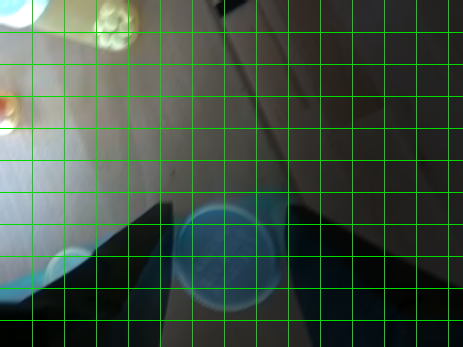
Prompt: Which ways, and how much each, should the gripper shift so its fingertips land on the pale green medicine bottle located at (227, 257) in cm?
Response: left 0.3 / down 0.4 / back 0.9

